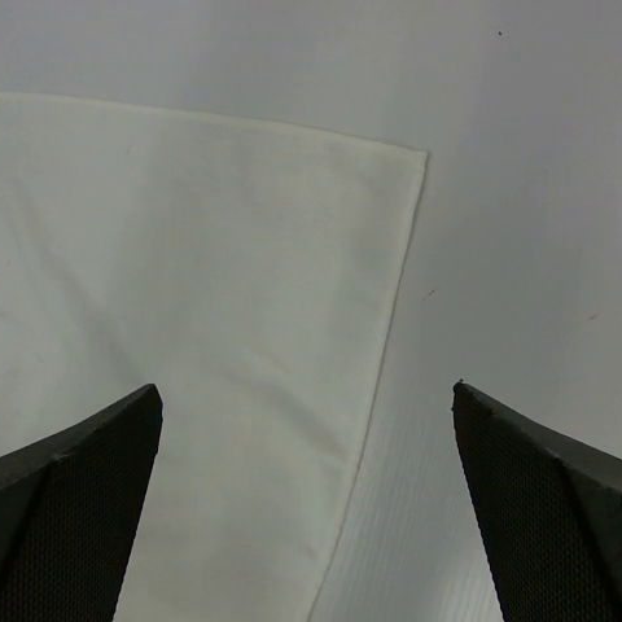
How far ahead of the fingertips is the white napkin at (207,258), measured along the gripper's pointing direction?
0.231 m
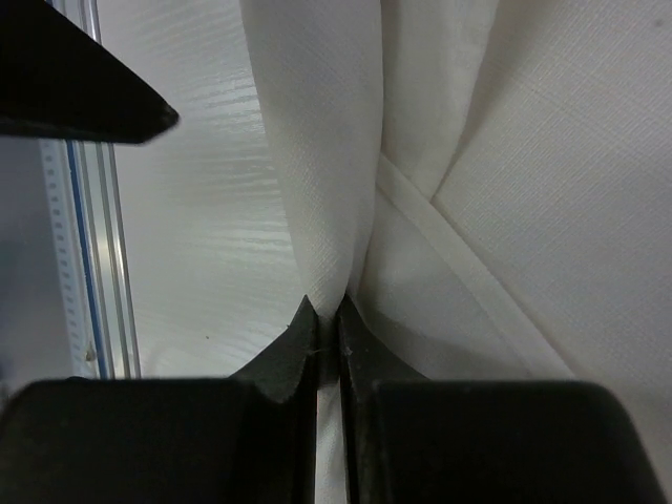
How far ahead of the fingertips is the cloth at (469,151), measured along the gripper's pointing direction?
0.016 m
